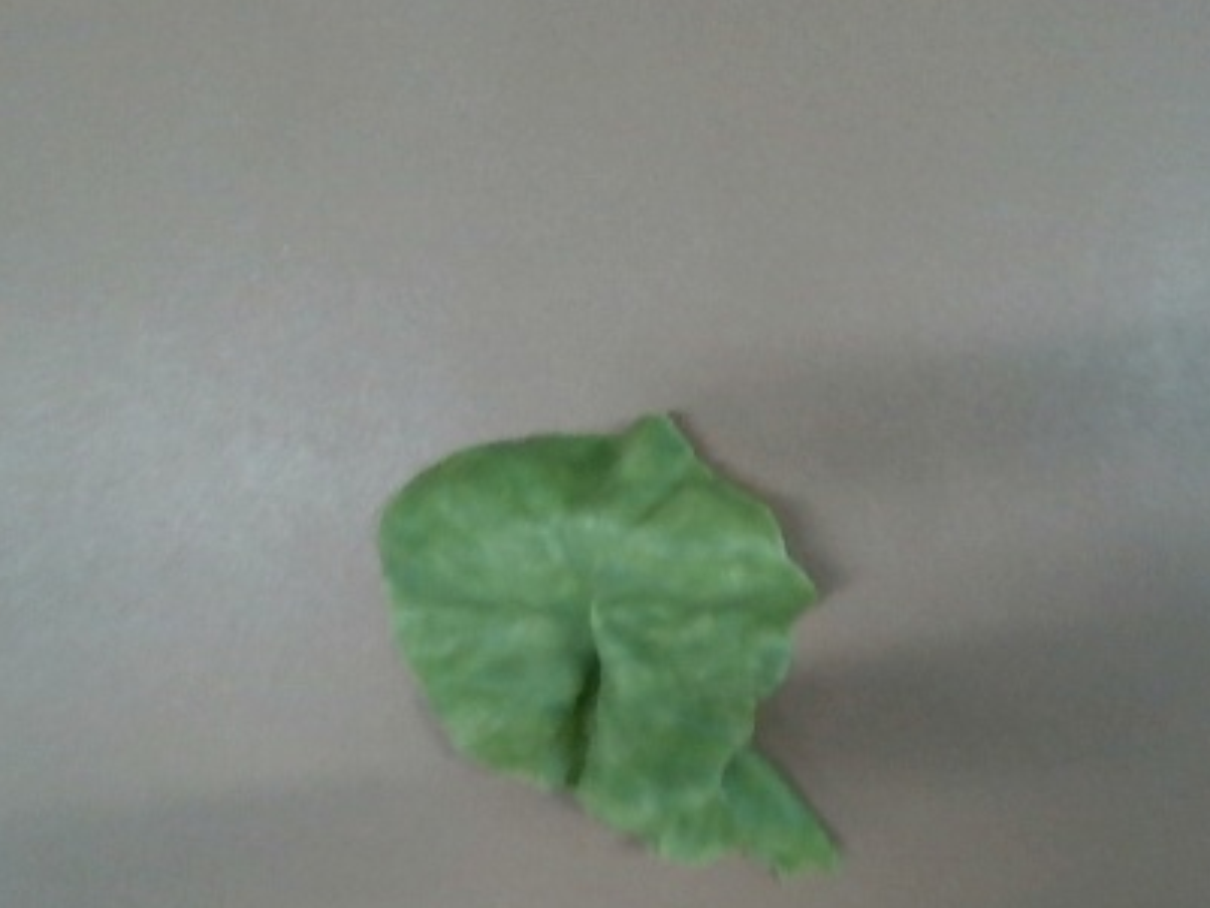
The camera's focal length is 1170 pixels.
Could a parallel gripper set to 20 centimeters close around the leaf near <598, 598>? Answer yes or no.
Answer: Yes.
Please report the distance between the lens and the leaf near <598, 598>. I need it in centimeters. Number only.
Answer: 29.5
